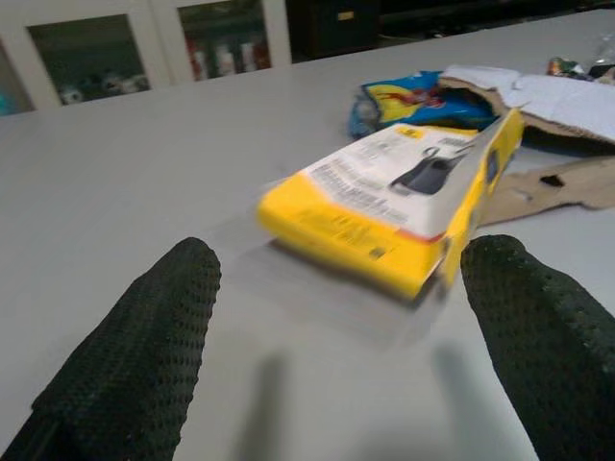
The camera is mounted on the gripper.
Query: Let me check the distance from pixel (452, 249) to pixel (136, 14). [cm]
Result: About 106.0 cm.
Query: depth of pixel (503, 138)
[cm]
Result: It's 25.1 cm away.
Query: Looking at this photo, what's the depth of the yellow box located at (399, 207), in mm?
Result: About 225 mm from the camera.
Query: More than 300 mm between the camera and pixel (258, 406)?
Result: Nope.
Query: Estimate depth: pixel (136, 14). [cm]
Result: Around 95.4 cm.
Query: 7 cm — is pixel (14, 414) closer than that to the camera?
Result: Nope.
